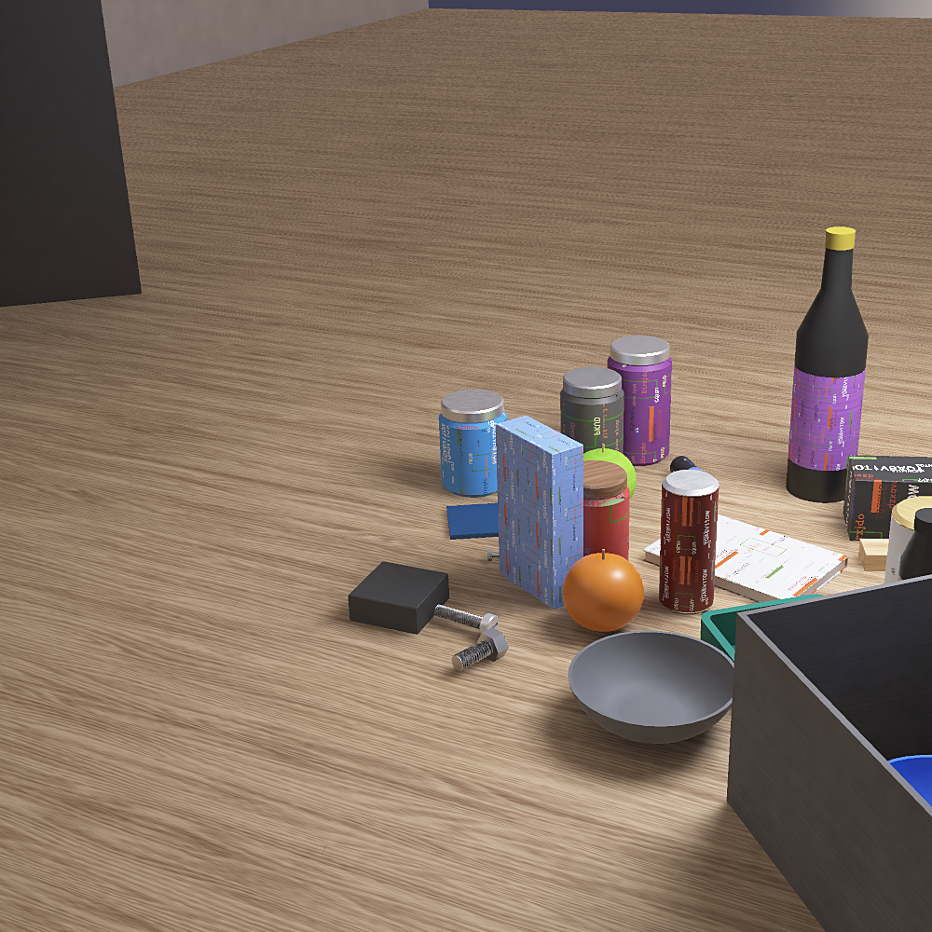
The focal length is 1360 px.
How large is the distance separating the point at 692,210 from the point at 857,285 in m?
0.56

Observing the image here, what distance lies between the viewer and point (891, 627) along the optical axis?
1.04 meters

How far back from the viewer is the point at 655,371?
5.169ft

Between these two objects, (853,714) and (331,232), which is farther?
(331,232)

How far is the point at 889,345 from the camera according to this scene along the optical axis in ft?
6.48

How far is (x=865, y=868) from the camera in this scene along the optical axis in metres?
0.87

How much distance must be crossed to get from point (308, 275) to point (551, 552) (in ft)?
4.01

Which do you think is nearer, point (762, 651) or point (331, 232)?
point (762, 651)

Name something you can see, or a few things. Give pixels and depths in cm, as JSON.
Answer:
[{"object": "book", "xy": [765, 563], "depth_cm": 137.7}]

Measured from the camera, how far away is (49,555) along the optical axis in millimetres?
1477

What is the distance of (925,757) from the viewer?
97.7 cm

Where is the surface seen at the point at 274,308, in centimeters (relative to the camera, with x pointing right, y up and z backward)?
(-31.4, 25.8, -223.4)

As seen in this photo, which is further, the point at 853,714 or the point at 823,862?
the point at 853,714

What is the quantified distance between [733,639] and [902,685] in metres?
0.21

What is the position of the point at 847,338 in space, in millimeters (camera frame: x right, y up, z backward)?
(405, 135, -1446)

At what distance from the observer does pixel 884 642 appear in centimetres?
104.0

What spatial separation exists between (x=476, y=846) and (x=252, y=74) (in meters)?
3.94

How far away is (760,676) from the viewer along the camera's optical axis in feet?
3.18
